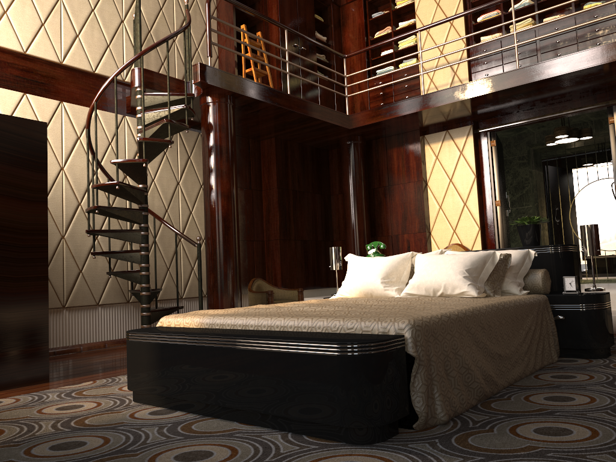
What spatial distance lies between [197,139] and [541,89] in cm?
350

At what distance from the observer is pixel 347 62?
7174mm

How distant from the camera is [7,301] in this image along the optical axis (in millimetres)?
2980

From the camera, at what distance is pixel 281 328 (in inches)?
85.6

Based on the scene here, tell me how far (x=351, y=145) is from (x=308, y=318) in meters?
4.60

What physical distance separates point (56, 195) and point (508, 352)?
12.3 feet

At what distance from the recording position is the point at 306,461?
1.55m

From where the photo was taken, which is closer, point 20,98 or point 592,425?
point 592,425

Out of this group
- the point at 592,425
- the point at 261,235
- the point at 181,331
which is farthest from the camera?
the point at 261,235

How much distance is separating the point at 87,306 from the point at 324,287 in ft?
9.99

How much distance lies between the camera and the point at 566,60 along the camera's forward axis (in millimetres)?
4693

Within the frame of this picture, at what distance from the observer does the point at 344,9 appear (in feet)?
23.7

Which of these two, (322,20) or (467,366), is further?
(322,20)

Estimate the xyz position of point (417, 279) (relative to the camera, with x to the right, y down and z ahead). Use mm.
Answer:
(629, 277, 3057)

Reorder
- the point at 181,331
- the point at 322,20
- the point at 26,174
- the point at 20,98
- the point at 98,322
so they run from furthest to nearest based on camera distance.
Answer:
the point at 322,20
the point at 98,322
the point at 20,98
the point at 26,174
the point at 181,331

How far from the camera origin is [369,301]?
9.15 feet

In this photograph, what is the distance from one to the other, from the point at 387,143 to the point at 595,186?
2815 millimetres

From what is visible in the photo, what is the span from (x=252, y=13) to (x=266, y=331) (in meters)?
3.88

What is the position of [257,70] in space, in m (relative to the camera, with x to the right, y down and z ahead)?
(-0.56, -1.75, 5.83)

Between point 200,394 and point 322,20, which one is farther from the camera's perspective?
point 322,20

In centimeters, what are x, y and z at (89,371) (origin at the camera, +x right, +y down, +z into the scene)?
(-141, 91, 344)

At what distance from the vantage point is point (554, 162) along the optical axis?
23.7 feet

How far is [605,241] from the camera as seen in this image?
6.81 meters
